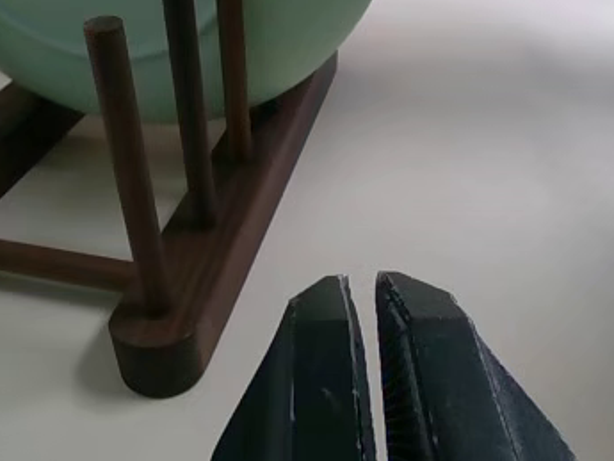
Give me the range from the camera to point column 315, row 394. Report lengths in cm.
7.2 centimetres or so.

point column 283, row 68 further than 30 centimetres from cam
no

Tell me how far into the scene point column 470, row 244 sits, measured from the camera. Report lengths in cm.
The camera is 24.4 centimetres from point column 470, row 244.

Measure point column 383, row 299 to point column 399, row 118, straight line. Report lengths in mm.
Best guess: 232 millimetres.

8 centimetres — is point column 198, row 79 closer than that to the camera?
no

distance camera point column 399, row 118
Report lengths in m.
Estimated at 0.315 metres.

